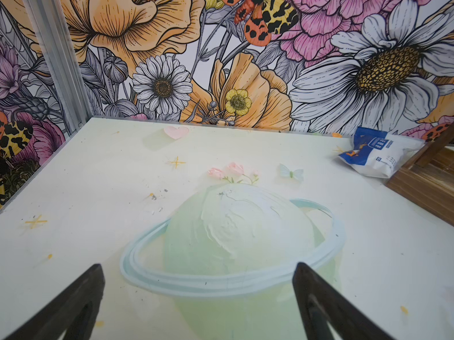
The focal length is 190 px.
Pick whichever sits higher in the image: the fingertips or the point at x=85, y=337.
In the image, the fingertips appear higher than the point at x=85, y=337.
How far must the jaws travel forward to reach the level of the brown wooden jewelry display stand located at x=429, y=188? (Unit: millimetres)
168 mm ahead.
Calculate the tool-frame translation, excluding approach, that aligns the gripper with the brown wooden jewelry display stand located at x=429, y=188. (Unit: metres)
It's 0.324 m right and 0.061 m down.
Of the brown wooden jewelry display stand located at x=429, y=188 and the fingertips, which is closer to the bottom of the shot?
The fingertips are nearer the bottom of the shot than the brown wooden jewelry display stand located at x=429, y=188.
